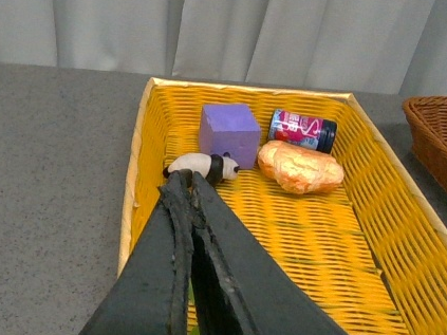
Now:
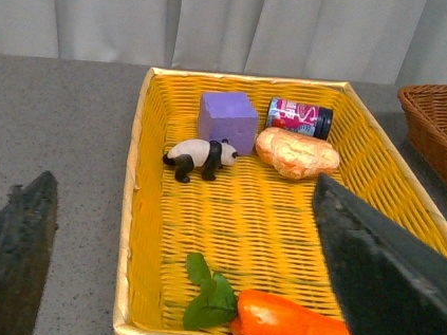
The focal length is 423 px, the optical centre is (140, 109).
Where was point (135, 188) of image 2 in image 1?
[135, 206]
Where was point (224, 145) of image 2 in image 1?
[226, 159]
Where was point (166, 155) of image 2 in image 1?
[166, 169]
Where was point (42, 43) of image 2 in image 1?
[41, 51]
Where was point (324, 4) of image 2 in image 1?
[327, 13]
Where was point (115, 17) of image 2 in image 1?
[115, 25]
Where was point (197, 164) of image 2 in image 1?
[198, 178]
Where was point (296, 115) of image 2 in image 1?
[299, 128]
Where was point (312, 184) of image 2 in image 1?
[315, 199]
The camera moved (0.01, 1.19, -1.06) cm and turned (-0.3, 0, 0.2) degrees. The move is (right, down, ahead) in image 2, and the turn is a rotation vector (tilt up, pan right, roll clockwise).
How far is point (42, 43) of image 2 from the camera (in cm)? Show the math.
Same point in image 1: (41, 51)
Lens distortion: small
With the camera's turn undone = (41, 51) rotated by (0.3, 0, -0.2) degrees = (41, 49)
Disparity in y = 49 - 43 = 6 px, too small to triangulate
Depth by eye ≈ 72.4 cm
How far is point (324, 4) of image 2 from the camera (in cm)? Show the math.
Same point in image 1: (327, 13)
Lens distortion: small
With the camera's turn undone = (327, 13) rotated by (0.3, 0, -0.2) degrees = (327, 10)
Disparity in y = 10 - 4 = 6 px, too small to triangulate
Depth by eye ≈ 66.8 cm
